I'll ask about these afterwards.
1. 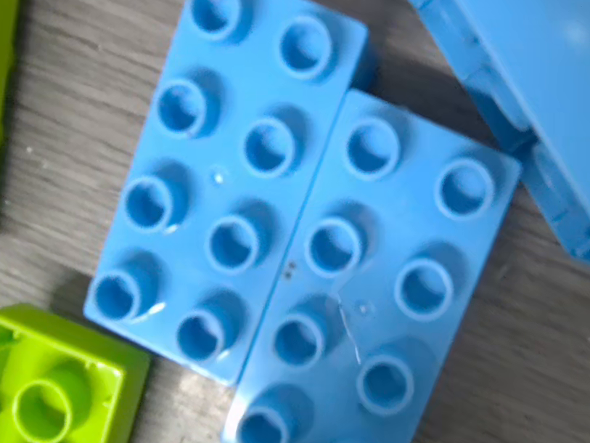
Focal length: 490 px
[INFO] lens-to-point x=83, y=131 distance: 11.6 cm
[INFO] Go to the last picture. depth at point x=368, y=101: 8.0 cm
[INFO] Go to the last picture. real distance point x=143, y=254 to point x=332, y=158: 3.7 cm
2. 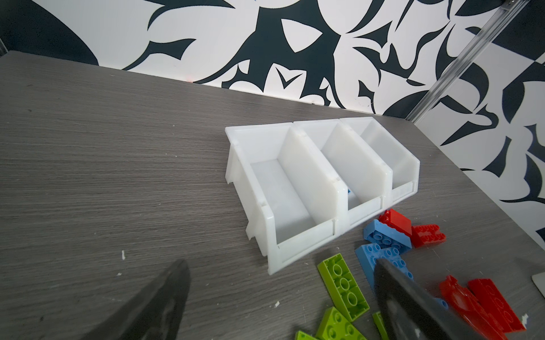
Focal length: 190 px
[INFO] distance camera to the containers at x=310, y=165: 29.8 cm
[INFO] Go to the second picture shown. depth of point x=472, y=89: 66.0 cm
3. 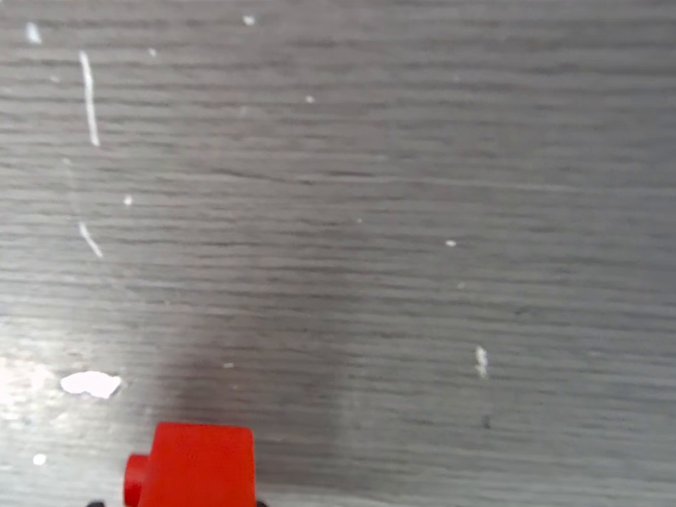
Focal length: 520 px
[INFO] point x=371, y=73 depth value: 10.2 cm
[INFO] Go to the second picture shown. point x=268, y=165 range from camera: 36.3 cm
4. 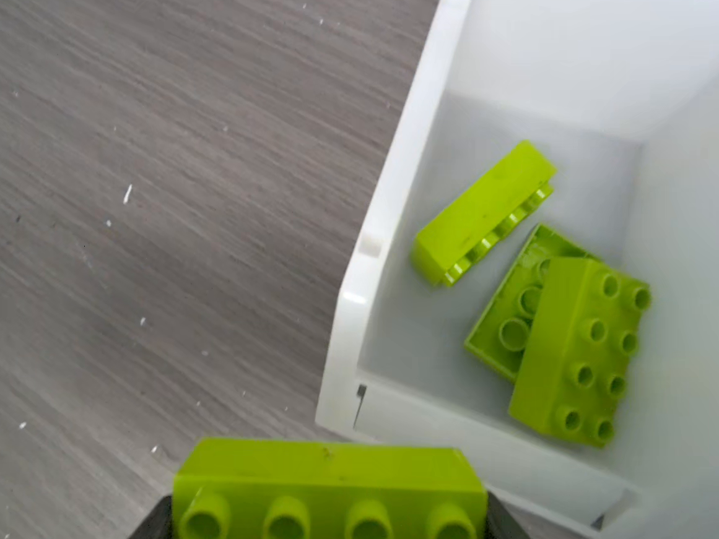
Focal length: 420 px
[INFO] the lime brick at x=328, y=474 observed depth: 8.2 cm
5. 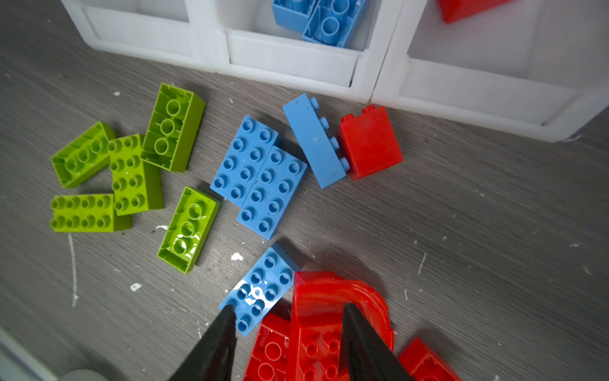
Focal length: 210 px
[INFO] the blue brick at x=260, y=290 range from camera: 16.6 cm
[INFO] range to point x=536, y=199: 15.8 cm
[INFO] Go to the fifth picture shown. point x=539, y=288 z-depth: 15.6 cm
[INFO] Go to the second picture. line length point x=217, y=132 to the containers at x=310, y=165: 20.4 cm
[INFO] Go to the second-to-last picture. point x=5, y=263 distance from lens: 21.1 cm
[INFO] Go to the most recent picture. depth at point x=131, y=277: 20.4 cm
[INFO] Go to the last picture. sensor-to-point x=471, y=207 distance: 16.4 cm
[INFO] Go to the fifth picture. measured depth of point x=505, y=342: 15.9 cm
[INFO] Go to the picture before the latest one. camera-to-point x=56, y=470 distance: 18.5 cm
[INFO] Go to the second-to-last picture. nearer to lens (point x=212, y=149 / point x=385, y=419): point x=385, y=419
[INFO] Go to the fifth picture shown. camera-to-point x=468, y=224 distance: 16.4 cm
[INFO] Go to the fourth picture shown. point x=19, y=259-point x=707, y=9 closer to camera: point x=707, y=9
